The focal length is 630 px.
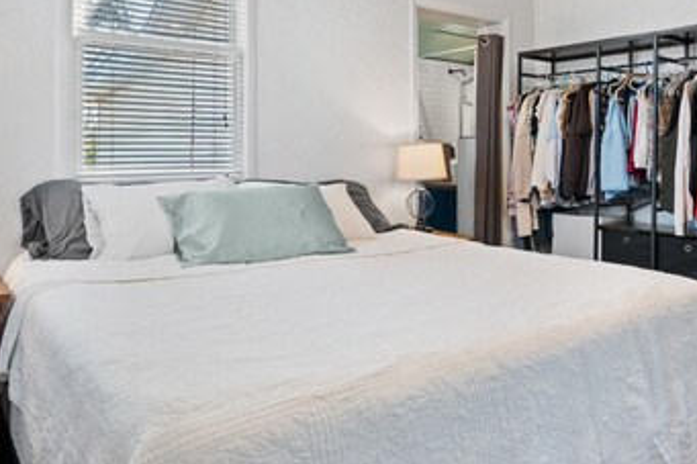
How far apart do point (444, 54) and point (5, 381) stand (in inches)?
199

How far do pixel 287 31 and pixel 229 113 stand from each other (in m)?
0.55

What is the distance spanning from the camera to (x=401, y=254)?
102 inches

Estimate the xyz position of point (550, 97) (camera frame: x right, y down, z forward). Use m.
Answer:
(1.30, -0.87, 3.87)

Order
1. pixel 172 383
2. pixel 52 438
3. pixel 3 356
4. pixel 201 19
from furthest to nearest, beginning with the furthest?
pixel 201 19
pixel 3 356
pixel 52 438
pixel 172 383

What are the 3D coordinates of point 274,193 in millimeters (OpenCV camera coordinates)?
(-302, -170, 2652)

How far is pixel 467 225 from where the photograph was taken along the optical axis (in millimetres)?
4739

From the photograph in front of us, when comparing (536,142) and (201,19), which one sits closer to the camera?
(201,19)

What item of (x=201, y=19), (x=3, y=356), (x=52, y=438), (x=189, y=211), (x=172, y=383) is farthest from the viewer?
(x=201, y=19)

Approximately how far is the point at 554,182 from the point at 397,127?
41.4 inches

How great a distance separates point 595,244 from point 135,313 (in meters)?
2.91

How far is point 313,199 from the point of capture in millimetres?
2717

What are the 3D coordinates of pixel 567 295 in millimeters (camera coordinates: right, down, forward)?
(625, 177, 1763)

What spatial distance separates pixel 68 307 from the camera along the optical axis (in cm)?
174

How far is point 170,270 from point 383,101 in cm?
196

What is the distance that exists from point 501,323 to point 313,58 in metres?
2.34

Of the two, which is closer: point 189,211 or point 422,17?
point 189,211

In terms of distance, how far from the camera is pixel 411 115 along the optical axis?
12.7 feet

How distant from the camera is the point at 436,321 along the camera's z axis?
5.00ft

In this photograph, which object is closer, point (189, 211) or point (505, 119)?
point (189, 211)

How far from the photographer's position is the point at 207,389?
1.13 meters

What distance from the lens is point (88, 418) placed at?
3.94 feet

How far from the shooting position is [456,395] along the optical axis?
1.25 m
